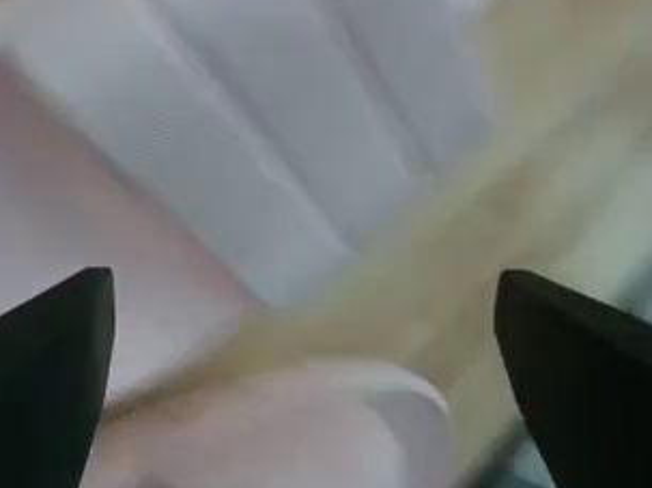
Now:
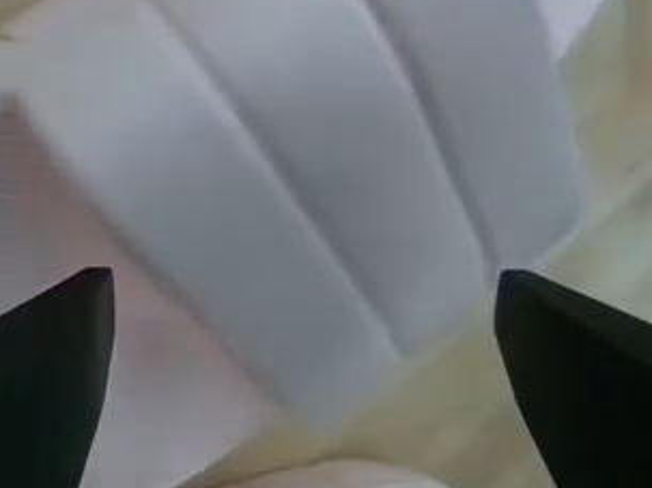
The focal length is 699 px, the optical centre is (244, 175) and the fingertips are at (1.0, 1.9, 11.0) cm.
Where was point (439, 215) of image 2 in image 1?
[374, 124]
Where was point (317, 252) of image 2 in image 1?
[269, 161]
